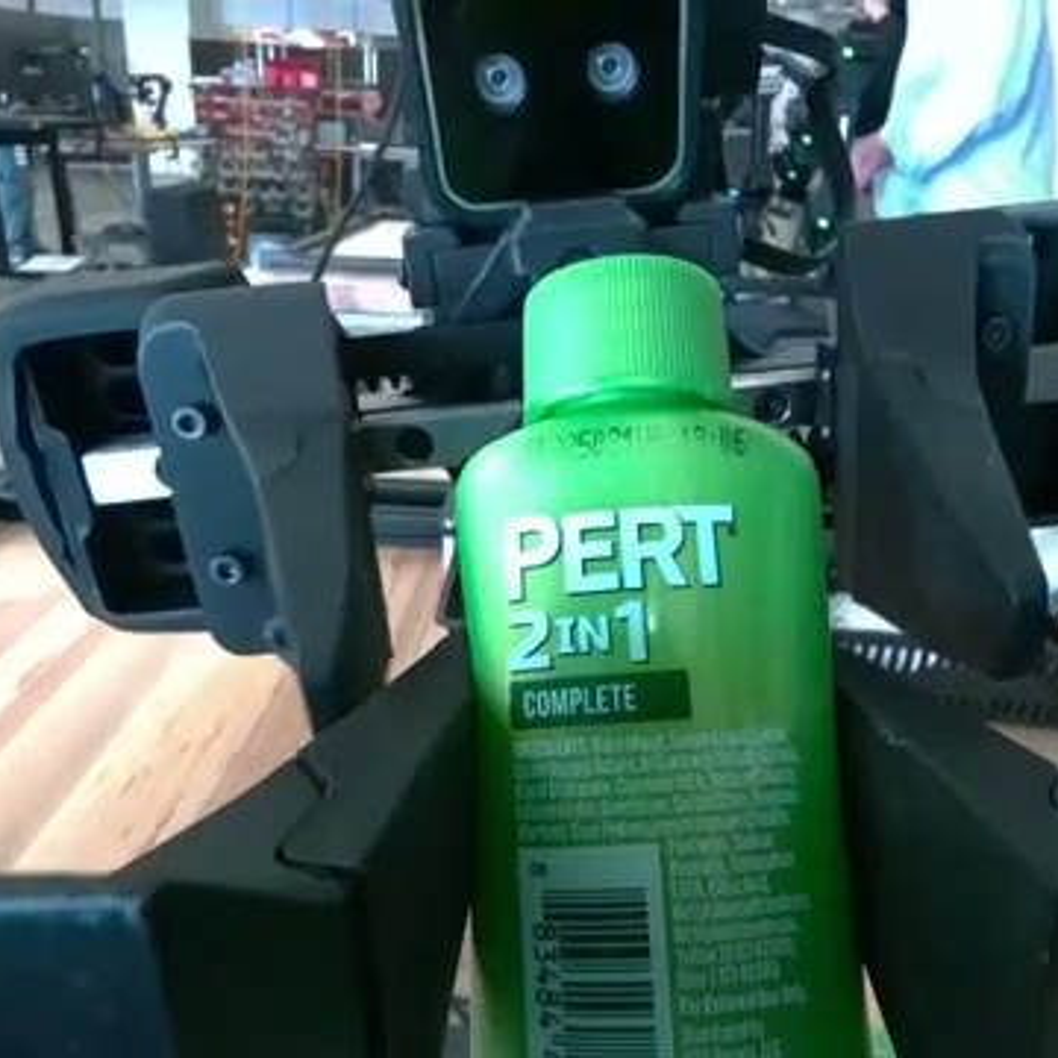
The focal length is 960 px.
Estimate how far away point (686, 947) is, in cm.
8.4
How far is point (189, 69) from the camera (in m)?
4.558
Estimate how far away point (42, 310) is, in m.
0.149
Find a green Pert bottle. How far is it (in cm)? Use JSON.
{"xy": [662, 886], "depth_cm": 8.5}
